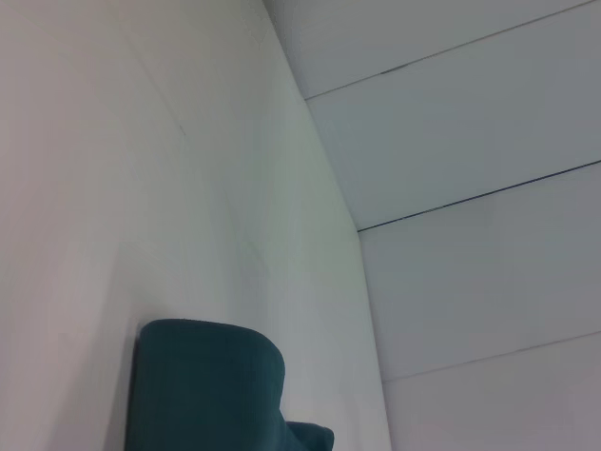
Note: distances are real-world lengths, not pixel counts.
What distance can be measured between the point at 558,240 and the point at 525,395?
1.035 ft

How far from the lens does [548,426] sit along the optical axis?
3.058ft

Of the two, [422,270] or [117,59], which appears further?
[422,270]

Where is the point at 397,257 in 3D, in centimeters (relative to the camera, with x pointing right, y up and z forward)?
(20.6, -6.8, 123.7)

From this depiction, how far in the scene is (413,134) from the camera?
1130mm

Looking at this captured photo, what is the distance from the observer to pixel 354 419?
0.755 m

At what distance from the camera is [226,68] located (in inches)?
24.32

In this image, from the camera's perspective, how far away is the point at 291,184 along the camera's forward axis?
775 mm

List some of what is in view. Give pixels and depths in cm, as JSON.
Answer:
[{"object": "blue shirt", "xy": [202, 388], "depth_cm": 27.0}]

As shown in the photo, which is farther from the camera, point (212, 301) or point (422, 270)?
point (422, 270)

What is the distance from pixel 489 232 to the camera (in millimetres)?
1186

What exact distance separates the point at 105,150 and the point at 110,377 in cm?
12.4

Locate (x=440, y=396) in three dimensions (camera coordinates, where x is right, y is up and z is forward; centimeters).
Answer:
(24.7, -30.1, 102.6)

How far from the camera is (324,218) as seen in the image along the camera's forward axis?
3.128 ft

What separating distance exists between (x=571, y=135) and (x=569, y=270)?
267 millimetres

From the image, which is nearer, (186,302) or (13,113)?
(13,113)

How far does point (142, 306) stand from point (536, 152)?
3.409 feet

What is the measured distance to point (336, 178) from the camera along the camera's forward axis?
120.0 cm
